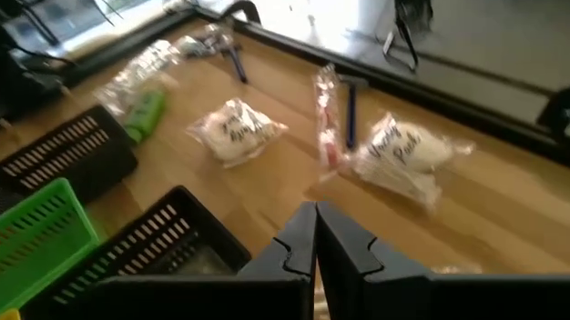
- depth to the spot at (145, 240): 274 millimeters
- camera distance difference the spot at (394, 29) vs the spot at (555, 235): 1809 millimeters
- the spot at (140, 47) depth value: 616 millimeters
- the spot at (140, 47) to the spot at (391, 100) straight line: 524 millimeters
- the spot at (89, 245) distance to camera: 251 millimeters
- the spot at (81, 200) distance to camera: 352 millimeters
- distance the spot at (555, 235) to the spot at (145, 240): 354 millimeters
